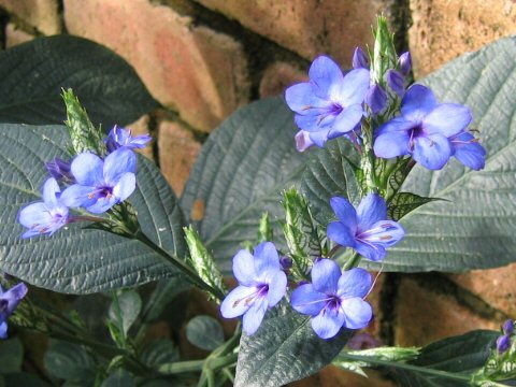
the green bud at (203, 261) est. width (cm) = 0.8
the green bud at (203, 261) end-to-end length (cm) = 2.6
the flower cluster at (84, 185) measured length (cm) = 4.9
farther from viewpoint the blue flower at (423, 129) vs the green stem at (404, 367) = green stem
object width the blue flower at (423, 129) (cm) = 3.0
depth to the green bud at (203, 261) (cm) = 40.0
